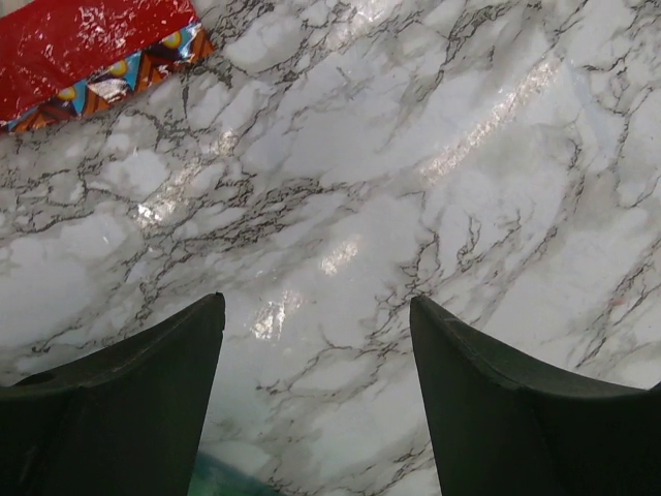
How far back from the lens is the spot at pixel (623, 192)?
A. 54.5 cm
B. 79.0 cm
C. 37.6 cm
D. 26.0 cm
D

Distance of the spot at pixel (245, 88) from camera < 16 cm?
A. No
B. Yes
A

Estimate how far the spot at pixel (156, 26) lies from the spot at pixel (372, 391) in the physical scene.
A. 35.3 cm
B. 24.0 cm
C. 52.0 cm
B

Depth estimate for the spot at pixel (372, 391), please.
A. 66.2 cm
B. 42.4 cm
C. 27.1 cm
C

Find the distance between the spot at pixel (179, 412) and the spot at pixel (245, 88).
A. 16.1 cm
B. 28.4 cm
C. 9.2 cm
A

How far away from the viewer does the spot at pixel (179, 412) sit?
A. 10.6 cm
B. 22.6 cm
A

